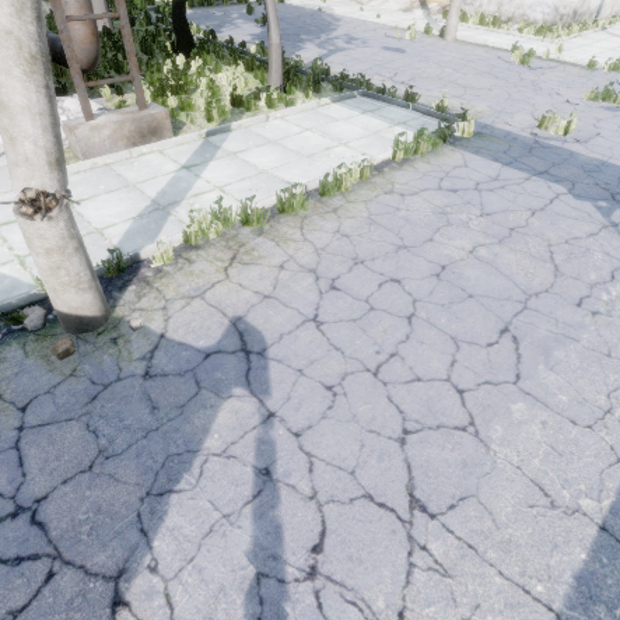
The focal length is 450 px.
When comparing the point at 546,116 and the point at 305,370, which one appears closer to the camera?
the point at 305,370

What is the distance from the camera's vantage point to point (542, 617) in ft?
10.0

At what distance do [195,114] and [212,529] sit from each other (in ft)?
30.1

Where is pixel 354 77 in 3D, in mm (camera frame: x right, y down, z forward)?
(1342, -6924, 12728)

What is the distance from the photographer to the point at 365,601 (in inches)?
124

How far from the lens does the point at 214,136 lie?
911cm

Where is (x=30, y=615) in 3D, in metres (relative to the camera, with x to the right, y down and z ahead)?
(-1.77, 1.93, 3.13)

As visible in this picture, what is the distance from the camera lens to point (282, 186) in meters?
7.52

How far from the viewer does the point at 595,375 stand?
14.9 ft

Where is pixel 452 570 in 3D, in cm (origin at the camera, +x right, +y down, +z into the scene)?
(102, 183, 327)

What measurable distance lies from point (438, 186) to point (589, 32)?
19712mm

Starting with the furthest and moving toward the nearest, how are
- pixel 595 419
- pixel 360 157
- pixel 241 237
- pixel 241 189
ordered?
pixel 360 157, pixel 241 189, pixel 241 237, pixel 595 419

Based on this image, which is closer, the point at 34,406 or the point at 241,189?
the point at 34,406

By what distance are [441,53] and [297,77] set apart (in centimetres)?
705

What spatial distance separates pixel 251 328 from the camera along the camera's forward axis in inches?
198

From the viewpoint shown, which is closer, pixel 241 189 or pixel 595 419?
pixel 595 419

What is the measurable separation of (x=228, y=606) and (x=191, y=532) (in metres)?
0.58

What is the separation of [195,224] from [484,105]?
892 cm

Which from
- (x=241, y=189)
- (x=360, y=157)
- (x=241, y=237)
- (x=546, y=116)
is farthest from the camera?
(x=546, y=116)

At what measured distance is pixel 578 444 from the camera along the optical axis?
3.98 meters

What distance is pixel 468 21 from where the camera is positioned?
20.3m

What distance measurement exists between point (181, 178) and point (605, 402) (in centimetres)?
689

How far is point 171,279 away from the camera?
5.65 meters
